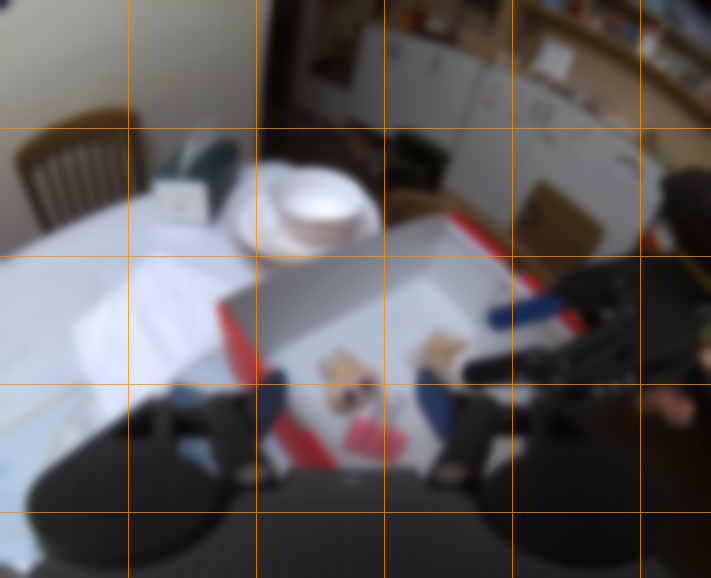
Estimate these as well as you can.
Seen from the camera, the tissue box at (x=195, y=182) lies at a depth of 37.6 centimetres.
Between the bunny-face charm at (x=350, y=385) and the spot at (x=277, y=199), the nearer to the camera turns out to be the bunny-face charm at (x=350, y=385).
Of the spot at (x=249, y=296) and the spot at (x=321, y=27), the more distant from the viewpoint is the spot at (x=321, y=27).
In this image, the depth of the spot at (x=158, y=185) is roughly 37.3 centimetres.
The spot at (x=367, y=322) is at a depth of 36.8 centimetres.
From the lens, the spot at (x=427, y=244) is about 38.2 centimetres away.
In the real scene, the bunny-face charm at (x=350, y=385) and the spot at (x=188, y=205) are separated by 32.0 centimetres, point to point.
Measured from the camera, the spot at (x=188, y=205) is 40.3 centimetres away.
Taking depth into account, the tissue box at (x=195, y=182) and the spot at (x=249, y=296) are 23.2 centimetres apart.
